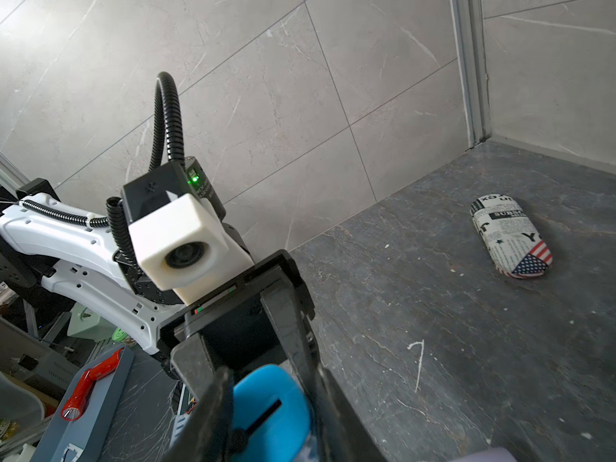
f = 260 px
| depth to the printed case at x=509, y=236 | 16.1 inches |
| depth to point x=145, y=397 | 20.6 inches |
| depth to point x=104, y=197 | 23.2 inches |
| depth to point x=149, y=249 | 3.9 inches |
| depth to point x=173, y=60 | 19.7 inches |
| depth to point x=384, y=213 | 24.9 inches |
